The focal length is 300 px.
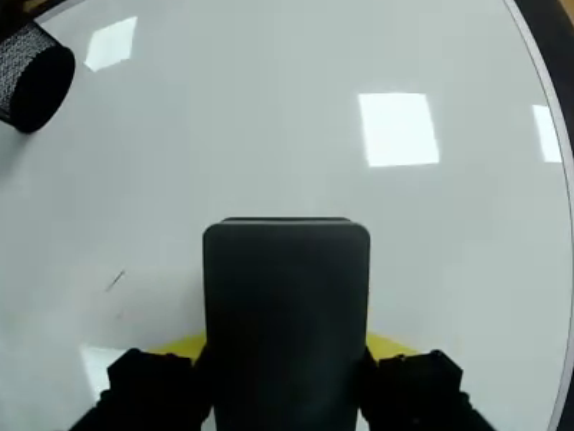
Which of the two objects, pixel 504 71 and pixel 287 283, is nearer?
pixel 287 283

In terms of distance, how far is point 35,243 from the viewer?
0.169 meters

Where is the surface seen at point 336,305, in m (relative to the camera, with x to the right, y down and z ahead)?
(0.015, 0.027, 0.089)

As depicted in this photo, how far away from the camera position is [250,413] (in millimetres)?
86

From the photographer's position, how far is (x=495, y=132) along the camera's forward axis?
0.543 feet

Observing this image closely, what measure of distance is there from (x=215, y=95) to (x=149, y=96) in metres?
0.047

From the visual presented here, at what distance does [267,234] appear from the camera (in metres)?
0.089

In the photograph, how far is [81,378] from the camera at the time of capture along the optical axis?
16.1 centimetres

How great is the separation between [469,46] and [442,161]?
0.104m

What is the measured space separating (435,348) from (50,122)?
1.044 ft

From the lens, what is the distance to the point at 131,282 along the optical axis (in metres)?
0.165

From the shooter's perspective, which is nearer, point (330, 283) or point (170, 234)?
point (330, 283)

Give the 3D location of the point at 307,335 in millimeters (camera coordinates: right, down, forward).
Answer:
(7, 37, 88)

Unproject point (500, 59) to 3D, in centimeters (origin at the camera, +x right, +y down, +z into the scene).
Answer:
(16.8, -12.2, 17.0)

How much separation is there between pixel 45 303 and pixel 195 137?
0.556 ft

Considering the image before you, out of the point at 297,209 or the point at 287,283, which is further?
the point at 297,209

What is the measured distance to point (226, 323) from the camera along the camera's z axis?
88 mm

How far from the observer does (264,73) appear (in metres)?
0.173

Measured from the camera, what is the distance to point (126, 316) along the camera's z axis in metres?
0.164

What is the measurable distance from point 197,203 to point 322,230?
3.93 inches

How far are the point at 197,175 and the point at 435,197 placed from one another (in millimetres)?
140
